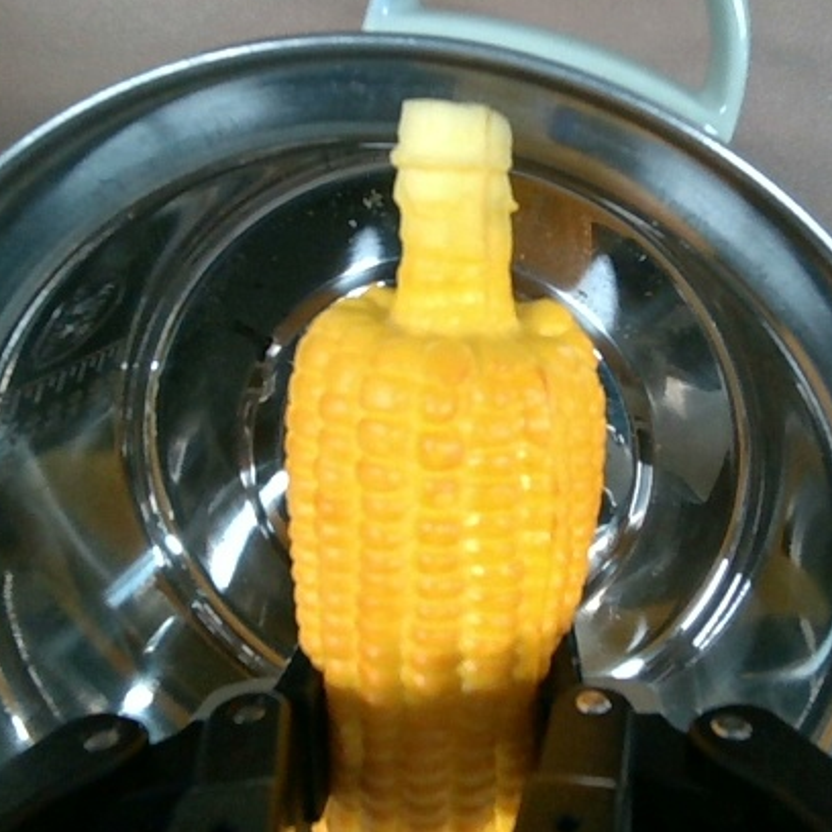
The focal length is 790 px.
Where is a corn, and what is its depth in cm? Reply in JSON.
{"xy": [441, 506], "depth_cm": 10.8}
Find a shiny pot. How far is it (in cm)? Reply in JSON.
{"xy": [45, 470], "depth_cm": 19.7}
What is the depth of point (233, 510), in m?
0.25
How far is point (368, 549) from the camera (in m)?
0.11
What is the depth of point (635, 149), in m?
0.14
